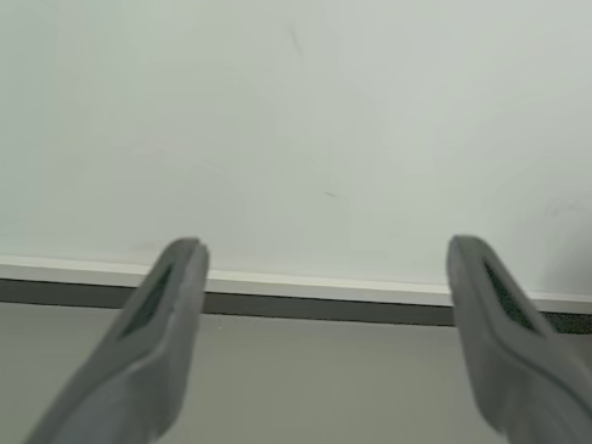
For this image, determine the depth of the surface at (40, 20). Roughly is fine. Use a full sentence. The estimated depth of the surface at (40, 20) from the camera is 54 centimeters.
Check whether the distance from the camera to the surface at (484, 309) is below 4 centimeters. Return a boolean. false
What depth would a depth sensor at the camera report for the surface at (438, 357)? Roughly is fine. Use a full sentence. Judging by eye, the surface at (438, 357) is 79 centimeters from the camera.
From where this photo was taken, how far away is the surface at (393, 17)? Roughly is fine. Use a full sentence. From the lens, the surface at (393, 17) is about 56 centimeters away.
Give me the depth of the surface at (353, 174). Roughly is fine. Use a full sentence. The surface at (353, 174) has a depth from the camera of 67 centimeters.
